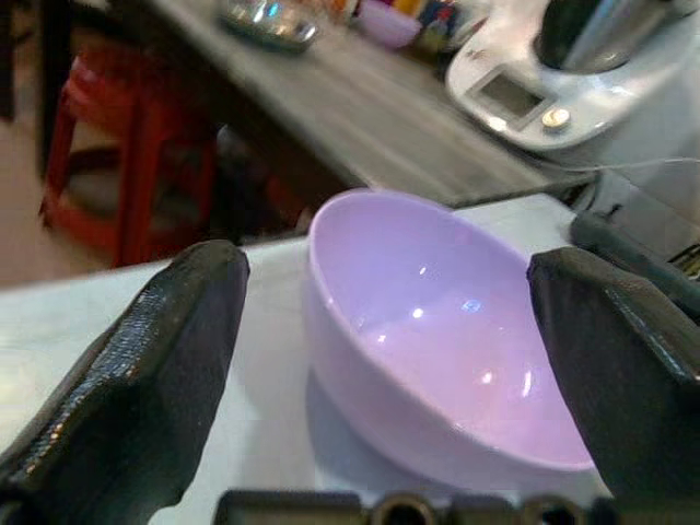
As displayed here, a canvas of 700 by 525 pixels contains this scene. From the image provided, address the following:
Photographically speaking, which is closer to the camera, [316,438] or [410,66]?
[316,438]

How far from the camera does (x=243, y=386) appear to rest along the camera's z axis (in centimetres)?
18.0

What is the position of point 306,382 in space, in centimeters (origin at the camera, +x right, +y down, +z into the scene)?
(-1.8, 5.5, 19.4)

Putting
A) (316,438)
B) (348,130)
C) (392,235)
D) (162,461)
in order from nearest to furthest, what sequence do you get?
(162,461), (316,438), (392,235), (348,130)

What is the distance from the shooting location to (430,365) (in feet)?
0.721

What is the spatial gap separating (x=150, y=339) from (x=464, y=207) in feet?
1.430

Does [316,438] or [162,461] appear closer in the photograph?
[162,461]

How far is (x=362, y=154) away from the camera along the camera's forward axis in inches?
17.11

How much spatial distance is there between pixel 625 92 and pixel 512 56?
0.598 feet

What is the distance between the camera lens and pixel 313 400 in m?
0.188

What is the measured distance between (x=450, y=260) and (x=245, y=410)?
0.128 metres

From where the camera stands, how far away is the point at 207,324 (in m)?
0.073

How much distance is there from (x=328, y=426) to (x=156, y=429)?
0.130 meters

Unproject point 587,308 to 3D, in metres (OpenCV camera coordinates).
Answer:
(0.043, 0.010, 0.078)

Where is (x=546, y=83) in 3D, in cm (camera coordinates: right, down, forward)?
(31.3, -27.2, 69.9)

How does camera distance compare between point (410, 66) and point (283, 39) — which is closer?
point (283, 39)

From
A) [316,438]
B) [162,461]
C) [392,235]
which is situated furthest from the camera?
[392,235]

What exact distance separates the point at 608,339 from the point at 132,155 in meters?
0.992

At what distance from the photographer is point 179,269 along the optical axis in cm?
7.8

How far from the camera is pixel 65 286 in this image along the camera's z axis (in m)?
0.182

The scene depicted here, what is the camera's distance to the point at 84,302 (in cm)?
18.0

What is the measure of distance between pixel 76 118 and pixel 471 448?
110.6cm

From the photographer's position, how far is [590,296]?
0.078m
